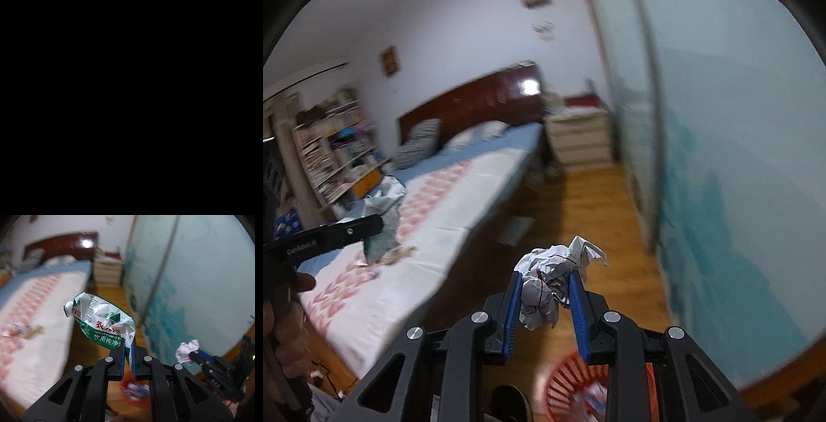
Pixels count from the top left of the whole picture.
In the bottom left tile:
(1) Could you work out the distance between the point at (129, 278) and the point at (194, 360)? Report lengths in cm. Use a full sentence.
Solution: From the point at (129, 278) to the point at (194, 360) it is 153.6 cm.
(2) Find the distance between the point at (208, 344) and the point at (162, 293). Report lengths in cm. Use a full sentence.
Solution: A string stretched from the point at (208, 344) to the point at (162, 293) would measure 52.8 cm.
(3) Based on this photo, what's the distance between the point at (83, 327) and the point at (100, 330)? Report lengths in cm. Use a full sentence.
Solution: Taking depth into account, the point at (83, 327) and the point at (100, 330) are 3.9 cm apart.
